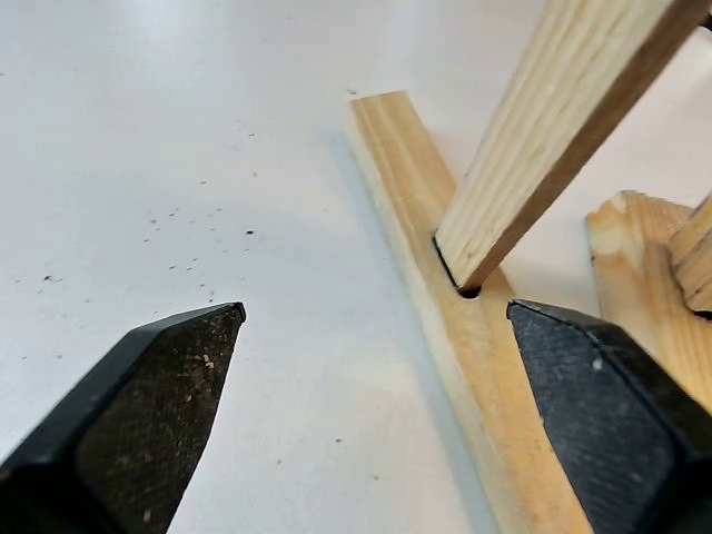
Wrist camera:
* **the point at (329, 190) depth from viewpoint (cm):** 16.5
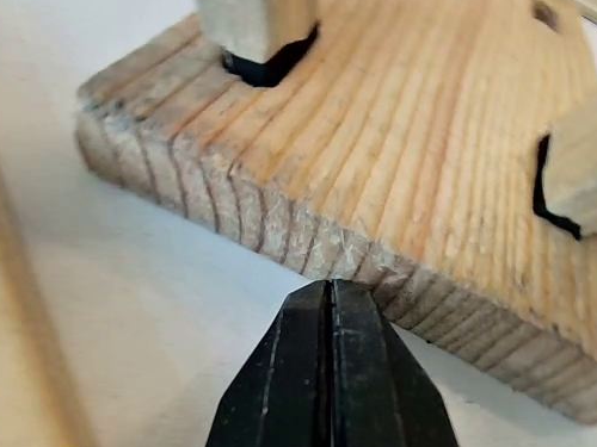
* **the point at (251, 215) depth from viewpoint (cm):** 9.3
